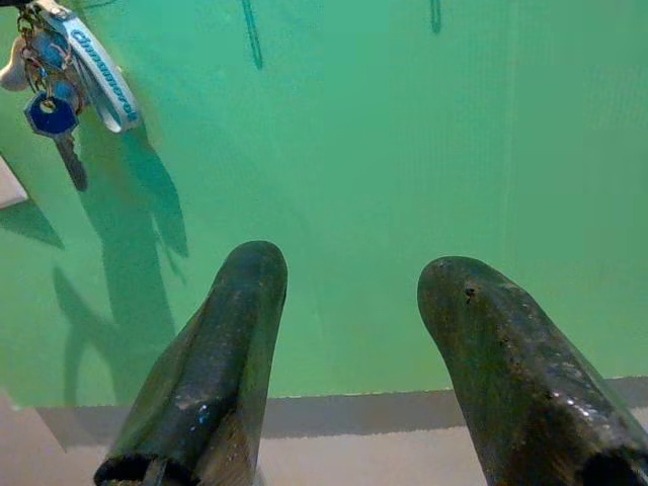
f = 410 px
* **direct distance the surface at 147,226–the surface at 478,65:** 22.6 cm.
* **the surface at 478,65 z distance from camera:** 21.3 cm.
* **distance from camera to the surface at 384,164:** 24.2 cm.
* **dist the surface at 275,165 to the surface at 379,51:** 8.7 cm.
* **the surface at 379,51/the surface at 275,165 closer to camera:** The surface at 379,51.
